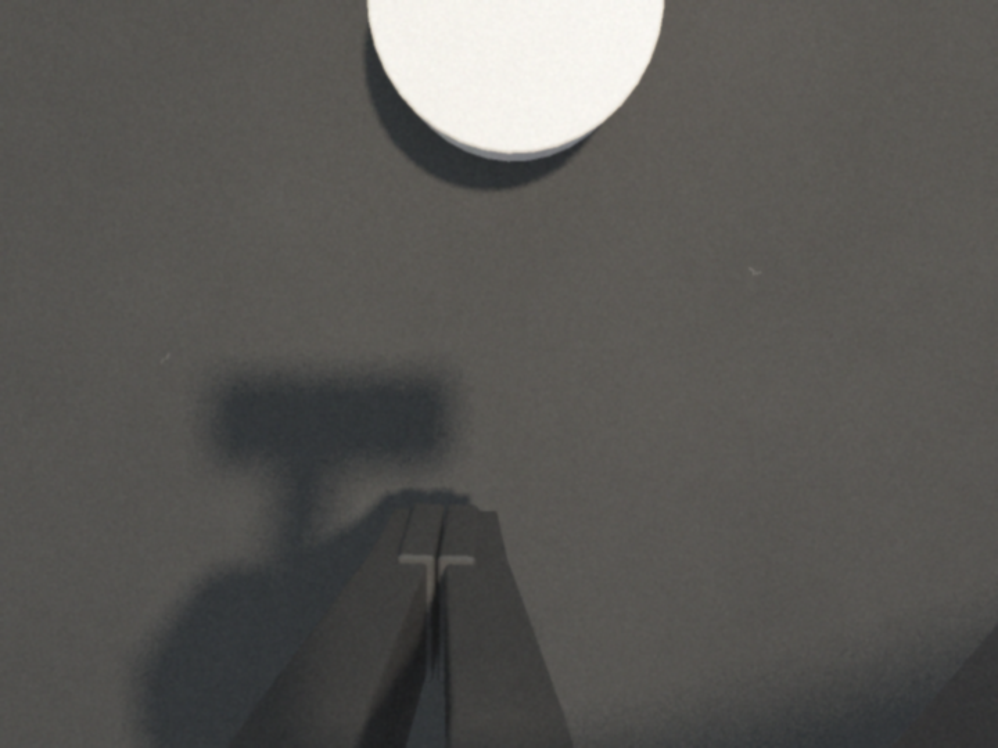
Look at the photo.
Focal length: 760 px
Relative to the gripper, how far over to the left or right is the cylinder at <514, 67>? Right 1.5 centimeters
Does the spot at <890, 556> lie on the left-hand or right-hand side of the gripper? Right
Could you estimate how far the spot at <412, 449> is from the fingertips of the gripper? About 4.0 centimeters
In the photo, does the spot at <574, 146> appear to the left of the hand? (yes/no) No
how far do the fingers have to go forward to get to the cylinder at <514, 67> About 0.8 centimeters
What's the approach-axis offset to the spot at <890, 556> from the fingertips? About 3.5 centimeters
